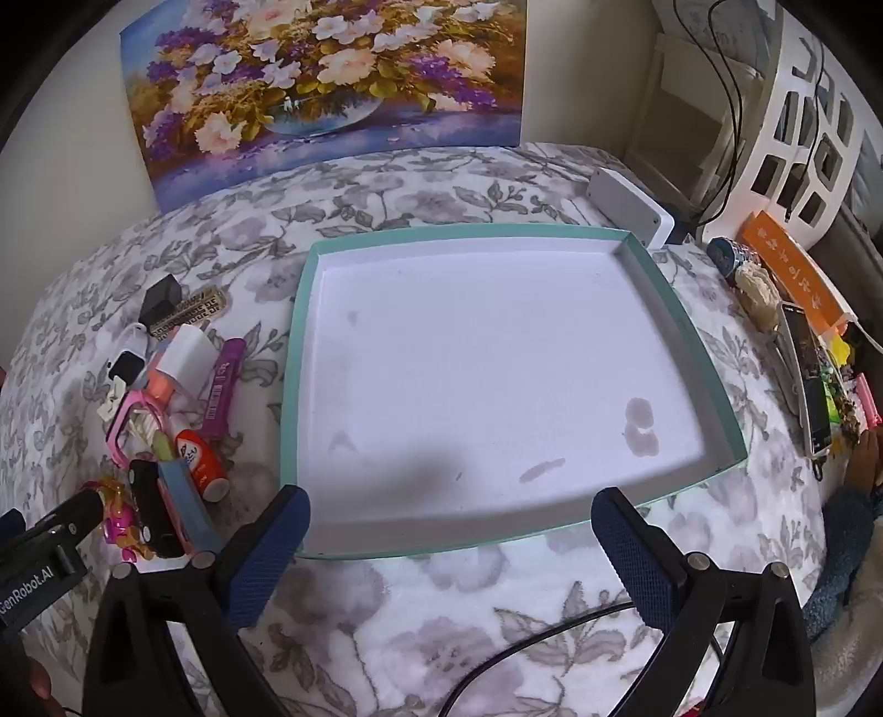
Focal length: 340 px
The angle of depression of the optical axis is 57 deg.
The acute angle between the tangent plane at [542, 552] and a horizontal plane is 0 deg.
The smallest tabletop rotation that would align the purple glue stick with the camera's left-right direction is 89 deg.
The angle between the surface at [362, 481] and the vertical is 90 deg.
